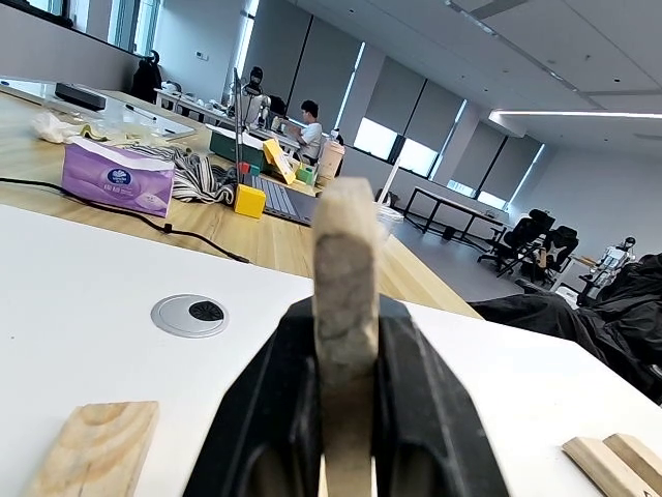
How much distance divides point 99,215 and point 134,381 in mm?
288

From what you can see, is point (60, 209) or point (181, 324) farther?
point (60, 209)

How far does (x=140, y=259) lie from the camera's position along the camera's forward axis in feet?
0.994

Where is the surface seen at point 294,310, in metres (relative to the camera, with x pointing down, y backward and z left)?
(0.010, -0.076, 0.011)

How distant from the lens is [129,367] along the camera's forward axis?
0.200 m

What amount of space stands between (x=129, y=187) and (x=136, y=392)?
1.105 ft

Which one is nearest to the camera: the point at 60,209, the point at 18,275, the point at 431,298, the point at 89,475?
the point at 89,475

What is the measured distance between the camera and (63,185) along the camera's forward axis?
0.399 m

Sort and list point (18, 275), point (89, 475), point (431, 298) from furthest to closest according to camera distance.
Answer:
point (431, 298) > point (18, 275) > point (89, 475)

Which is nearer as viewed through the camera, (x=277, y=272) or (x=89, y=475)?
(x=89, y=475)

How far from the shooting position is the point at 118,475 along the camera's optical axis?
13.9cm

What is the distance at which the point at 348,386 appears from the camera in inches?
2.53

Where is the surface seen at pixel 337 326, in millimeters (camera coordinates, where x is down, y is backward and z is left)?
(11, -59, 0)

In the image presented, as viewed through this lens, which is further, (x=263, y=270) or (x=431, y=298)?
(x=431, y=298)

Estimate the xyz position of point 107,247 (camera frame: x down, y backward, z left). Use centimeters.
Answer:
(-2.2, -29.9, 22.2)

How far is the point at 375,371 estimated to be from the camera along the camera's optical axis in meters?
0.062

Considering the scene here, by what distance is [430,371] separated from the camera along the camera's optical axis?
5.7 cm

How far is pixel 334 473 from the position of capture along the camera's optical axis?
0.076 meters

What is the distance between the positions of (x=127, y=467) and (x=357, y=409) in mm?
142

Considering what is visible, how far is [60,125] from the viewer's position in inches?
21.42

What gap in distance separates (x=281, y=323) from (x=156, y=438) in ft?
0.490

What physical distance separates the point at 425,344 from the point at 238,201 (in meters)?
0.560

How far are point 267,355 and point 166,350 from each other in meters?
0.198
